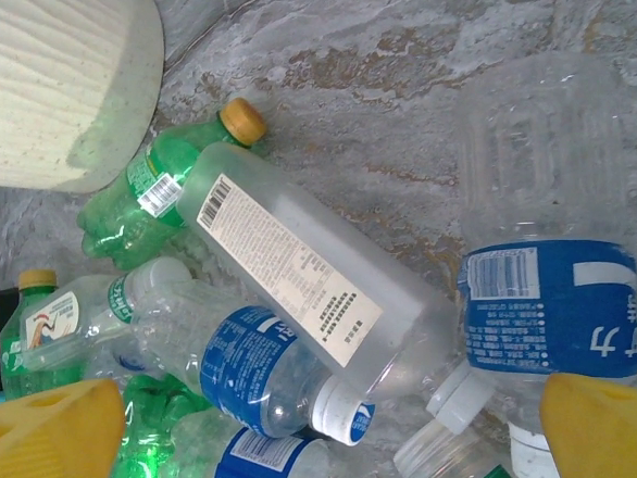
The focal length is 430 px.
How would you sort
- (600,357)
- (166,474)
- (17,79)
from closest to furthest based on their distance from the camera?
(600,357)
(166,474)
(17,79)

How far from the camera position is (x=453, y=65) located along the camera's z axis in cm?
23.1

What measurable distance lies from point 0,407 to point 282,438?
0.585ft

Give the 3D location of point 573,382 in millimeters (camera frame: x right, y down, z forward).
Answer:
(51, 29, 83)

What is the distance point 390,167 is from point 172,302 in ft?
0.51

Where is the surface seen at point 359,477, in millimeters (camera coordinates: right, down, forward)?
(24, 137, 243)

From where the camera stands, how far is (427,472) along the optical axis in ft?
0.60

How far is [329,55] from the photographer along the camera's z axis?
27.8cm

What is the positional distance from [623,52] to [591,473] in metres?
0.19

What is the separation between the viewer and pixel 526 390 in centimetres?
15.3

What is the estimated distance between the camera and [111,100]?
34.7 cm

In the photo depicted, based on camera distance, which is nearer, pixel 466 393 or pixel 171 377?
pixel 466 393

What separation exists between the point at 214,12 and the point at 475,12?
21.7cm

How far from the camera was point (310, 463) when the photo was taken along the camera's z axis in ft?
0.74

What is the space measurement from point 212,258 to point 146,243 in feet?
0.16

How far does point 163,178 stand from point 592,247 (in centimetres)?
24.2

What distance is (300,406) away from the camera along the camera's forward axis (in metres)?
0.21

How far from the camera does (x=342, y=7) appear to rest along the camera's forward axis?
275mm

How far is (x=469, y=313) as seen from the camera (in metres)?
0.17

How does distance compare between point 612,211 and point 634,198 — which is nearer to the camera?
point 612,211

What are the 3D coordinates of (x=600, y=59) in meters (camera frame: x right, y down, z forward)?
(0.131, -0.084, 0.191)

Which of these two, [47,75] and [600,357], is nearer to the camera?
[600,357]

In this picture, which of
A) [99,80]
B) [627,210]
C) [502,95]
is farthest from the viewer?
[99,80]
